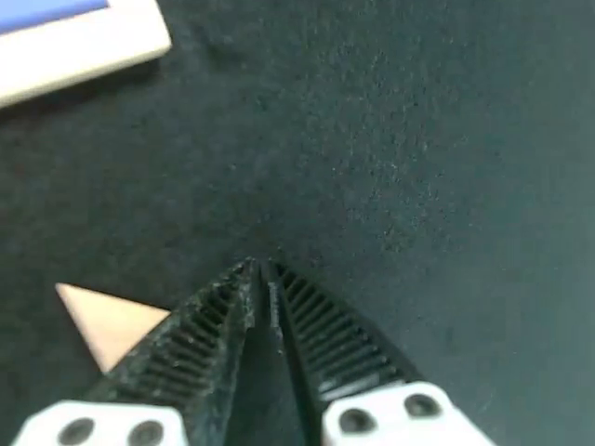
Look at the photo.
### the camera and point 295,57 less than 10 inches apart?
yep

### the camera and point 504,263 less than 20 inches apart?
yep

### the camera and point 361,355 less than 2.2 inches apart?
nope

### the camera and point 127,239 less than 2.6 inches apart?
nope

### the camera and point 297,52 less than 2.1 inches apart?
nope

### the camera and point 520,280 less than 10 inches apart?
yep

